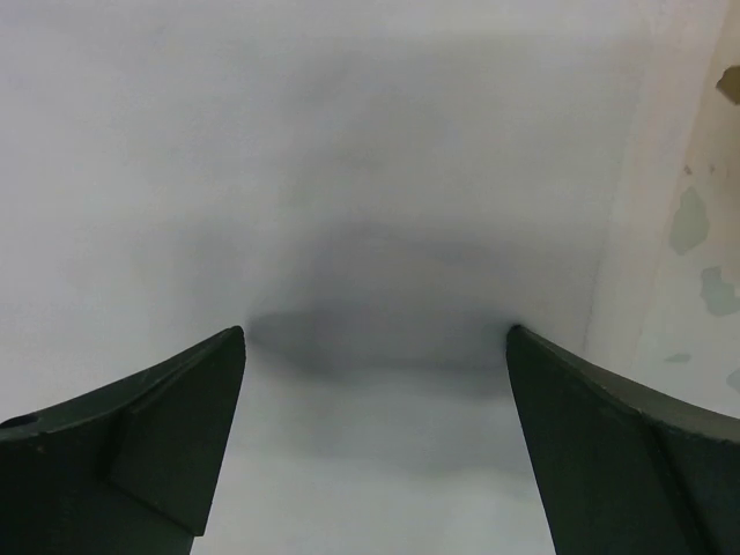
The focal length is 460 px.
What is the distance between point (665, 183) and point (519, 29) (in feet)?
0.203

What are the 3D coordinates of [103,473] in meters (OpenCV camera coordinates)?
(-0.045, 0.031, 0.073)

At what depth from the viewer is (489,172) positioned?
136 millimetres

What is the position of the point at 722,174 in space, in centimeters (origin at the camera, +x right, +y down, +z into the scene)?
(10.0, -3.2, 13.2)

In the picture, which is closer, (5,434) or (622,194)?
(5,434)

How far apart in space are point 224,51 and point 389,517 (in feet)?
0.567

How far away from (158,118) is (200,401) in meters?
0.086

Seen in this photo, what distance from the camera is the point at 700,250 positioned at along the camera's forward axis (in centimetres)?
13.9

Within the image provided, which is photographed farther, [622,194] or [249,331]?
[249,331]

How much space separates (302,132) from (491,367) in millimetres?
98

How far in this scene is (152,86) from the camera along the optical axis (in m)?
0.134

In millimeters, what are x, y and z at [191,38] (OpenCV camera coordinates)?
(-54, -71, 130)

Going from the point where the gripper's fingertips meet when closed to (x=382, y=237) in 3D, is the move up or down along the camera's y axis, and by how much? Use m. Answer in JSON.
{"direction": "up", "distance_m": 0.033}

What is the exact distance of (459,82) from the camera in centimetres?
12.9

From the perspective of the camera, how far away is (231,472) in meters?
0.176

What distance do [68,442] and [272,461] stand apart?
0.384ft

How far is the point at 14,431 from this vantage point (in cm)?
6.6

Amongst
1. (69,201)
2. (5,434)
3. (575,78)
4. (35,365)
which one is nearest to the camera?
(5,434)

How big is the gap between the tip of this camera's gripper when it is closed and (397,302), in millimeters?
14

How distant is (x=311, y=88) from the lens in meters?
0.132

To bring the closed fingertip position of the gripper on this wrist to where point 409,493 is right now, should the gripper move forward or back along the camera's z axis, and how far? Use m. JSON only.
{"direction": "forward", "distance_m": 0.024}

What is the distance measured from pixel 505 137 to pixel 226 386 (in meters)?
0.109

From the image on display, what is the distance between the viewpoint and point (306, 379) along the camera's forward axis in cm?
16.1

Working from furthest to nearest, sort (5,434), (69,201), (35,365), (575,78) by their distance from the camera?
(35,365)
(69,201)
(575,78)
(5,434)

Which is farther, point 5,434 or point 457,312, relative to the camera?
point 457,312

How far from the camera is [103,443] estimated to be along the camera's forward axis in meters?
0.073

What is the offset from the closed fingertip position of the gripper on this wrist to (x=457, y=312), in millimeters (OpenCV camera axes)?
(27, -9, 1)
